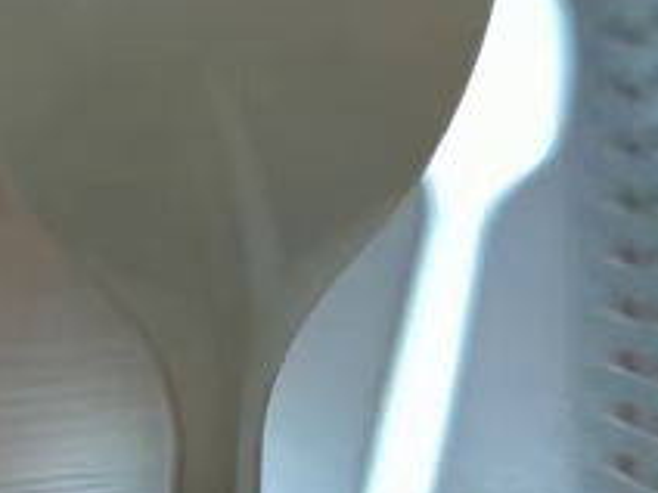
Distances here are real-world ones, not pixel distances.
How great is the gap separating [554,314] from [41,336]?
0.436ft

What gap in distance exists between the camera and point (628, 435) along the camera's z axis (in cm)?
27.2

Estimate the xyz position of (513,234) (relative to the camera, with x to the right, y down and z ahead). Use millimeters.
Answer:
(46, -3, 269)

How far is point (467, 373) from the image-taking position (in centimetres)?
27.0

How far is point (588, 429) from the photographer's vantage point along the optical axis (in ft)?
0.924

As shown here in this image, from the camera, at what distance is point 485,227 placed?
0.876 feet

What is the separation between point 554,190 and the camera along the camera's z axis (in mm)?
271

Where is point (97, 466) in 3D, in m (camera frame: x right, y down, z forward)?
(-0.059, 0.056, 0.250)

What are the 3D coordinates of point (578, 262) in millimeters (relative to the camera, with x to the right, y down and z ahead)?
(64, 4, 275)

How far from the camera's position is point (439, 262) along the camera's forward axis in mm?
265

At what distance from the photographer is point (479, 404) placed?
10.72 inches

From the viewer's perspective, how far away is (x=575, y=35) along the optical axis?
26.8cm

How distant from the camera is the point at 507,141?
0.869ft

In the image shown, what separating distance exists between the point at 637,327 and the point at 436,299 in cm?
5.0
